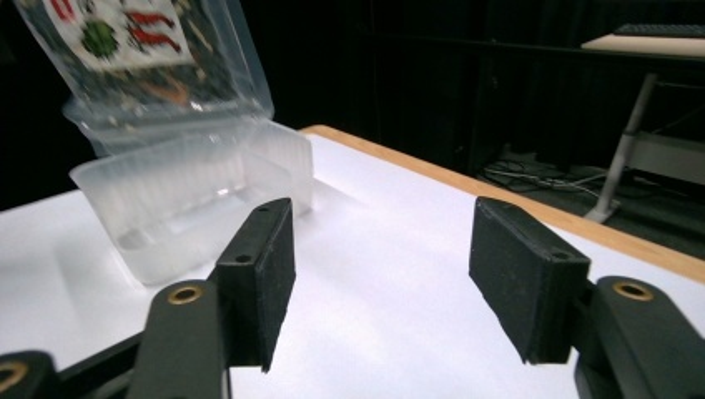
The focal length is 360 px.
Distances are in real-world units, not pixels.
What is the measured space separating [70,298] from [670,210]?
2.098 metres

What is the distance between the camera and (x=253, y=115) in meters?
0.266

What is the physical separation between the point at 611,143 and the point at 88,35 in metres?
2.161

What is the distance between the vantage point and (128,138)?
30.3 cm

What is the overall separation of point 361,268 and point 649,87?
4.736ft

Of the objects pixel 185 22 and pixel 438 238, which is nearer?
pixel 185 22

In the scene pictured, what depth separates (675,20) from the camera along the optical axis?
1451mm

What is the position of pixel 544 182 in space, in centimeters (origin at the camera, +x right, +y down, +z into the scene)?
(98.4, -8.8, 183.8)

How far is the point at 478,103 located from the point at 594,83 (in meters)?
0.676

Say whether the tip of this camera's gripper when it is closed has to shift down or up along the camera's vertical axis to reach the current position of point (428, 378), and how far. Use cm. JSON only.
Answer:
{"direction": "down", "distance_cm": 12.3}

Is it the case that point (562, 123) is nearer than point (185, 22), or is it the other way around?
point (185, 22)

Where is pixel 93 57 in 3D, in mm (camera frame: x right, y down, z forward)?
(-196, -108, 272)

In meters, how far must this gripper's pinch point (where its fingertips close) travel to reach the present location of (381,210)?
0.349

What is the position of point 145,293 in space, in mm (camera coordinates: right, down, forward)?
(-200, 91, 348)

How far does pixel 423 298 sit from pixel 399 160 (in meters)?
0.328

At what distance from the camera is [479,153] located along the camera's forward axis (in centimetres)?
179.2

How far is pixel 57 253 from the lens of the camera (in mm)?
405

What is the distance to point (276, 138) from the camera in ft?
1.567

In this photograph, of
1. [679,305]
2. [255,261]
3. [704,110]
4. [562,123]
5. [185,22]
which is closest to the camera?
[255,261]

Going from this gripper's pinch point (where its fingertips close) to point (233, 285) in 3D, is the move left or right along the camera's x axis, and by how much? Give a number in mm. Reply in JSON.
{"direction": "left", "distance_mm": 31}

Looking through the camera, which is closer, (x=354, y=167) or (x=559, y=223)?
(x=559, y=223)

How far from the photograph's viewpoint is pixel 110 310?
33.0 cm

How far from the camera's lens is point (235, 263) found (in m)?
0.069

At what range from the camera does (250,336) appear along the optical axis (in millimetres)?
71

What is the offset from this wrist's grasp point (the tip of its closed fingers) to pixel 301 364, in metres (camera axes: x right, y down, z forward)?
(-0.047, 0.119, 0.161)

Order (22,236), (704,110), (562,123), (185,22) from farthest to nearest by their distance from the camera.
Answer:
(562,123)
(704,110)
(22,236)
(185,22)

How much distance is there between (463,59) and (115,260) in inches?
57.08
